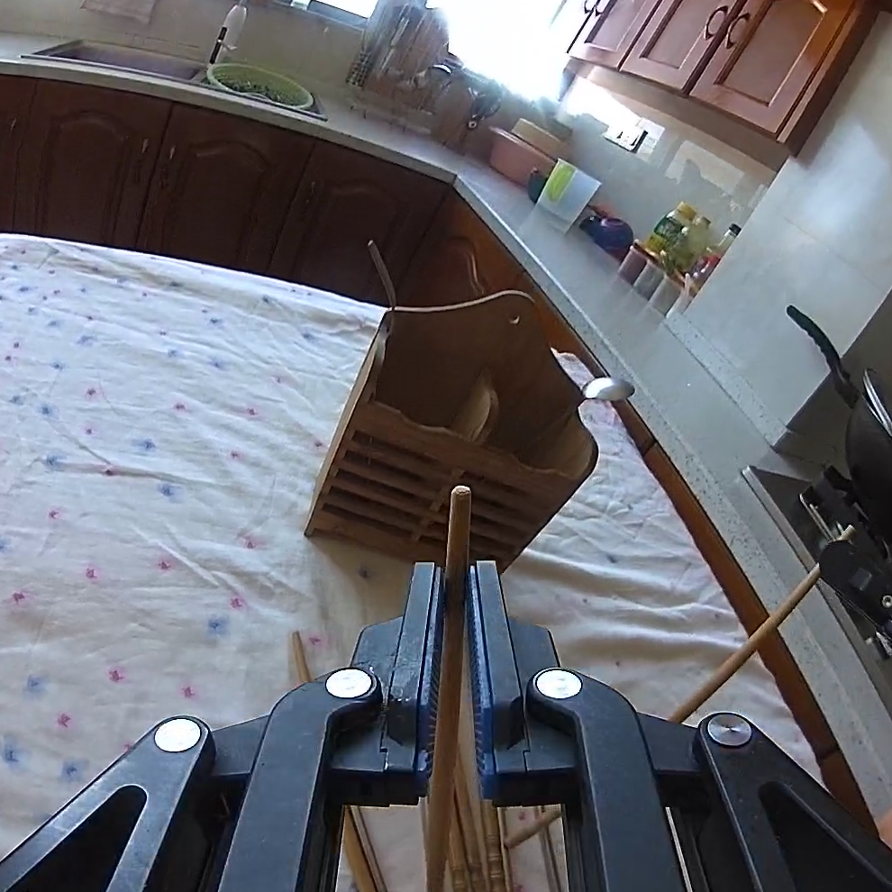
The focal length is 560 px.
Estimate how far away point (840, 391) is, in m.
0.699
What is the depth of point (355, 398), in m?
0.314
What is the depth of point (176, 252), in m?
1.214
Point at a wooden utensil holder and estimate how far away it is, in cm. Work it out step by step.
Pixel: (467, 441)
Edge pixels: (350, 393), (592, 470)
Apparent span = sqrt((592 - 350)^2 + (470 - 393)^2) = 254 px
Real span: about 15.1 cm
Depth = focal length * real span / apparent span = 560 * 15.1 / 254 = 33.3 cm
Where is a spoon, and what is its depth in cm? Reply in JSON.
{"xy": [602, 388], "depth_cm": 35.8}
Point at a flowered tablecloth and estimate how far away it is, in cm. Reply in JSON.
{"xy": [52, 477], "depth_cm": 28.5}
